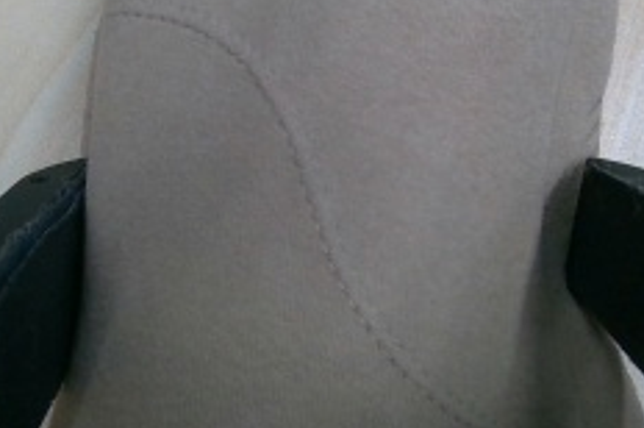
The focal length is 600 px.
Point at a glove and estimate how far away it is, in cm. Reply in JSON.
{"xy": [337, 340], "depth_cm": 8.1}
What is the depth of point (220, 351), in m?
0.080
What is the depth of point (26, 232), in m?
0.071
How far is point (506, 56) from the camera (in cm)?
9.9
